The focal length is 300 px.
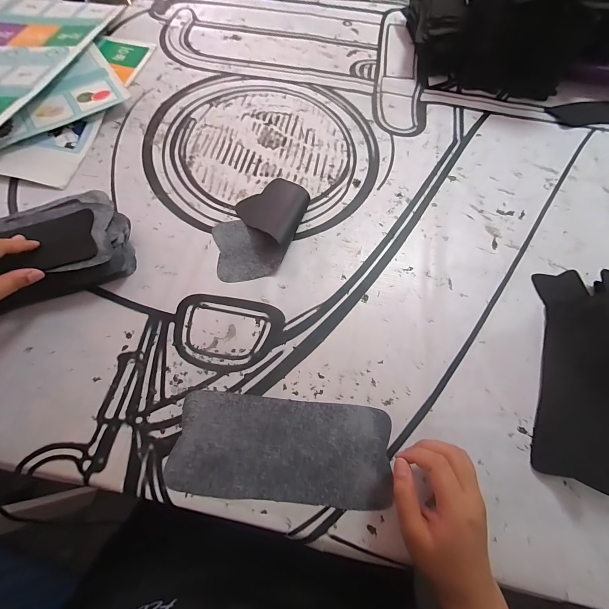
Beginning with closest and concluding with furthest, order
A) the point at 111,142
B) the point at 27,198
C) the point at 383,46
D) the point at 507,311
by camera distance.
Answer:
1. the point at 507,311
2. the point at 27,198
3. the point at 111,142
4. the point at 383,46

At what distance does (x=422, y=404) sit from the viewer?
1.135 ft

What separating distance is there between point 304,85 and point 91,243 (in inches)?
18.82

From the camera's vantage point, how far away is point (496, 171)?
511mm

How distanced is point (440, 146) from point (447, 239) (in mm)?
195

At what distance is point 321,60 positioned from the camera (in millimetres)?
609

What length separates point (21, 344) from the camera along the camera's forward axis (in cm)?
36.0

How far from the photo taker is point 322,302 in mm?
393

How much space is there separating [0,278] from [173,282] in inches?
6.48

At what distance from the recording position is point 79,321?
0.37 meters

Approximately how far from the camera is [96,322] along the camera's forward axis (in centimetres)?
36.9

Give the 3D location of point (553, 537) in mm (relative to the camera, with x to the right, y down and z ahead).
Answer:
(248, 233, 300)

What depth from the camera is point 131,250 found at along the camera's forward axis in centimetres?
40.7

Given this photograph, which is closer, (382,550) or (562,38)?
(382,550)

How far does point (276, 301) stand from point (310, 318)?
0.05 m

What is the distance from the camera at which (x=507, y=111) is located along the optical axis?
57.8cm

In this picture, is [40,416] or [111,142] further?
[111,142]

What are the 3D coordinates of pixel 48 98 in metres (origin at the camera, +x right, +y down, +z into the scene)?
(-0.416, -0.335, 0.489)

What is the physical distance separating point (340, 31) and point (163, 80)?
1.293ft

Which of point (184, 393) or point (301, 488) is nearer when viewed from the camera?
point (301, 488)

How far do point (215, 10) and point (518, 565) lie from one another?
1056 mm

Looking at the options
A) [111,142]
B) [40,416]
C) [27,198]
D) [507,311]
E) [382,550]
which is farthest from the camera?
[111,142]

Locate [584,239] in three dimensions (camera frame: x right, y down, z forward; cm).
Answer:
(42.9, -9.9, 46.2)
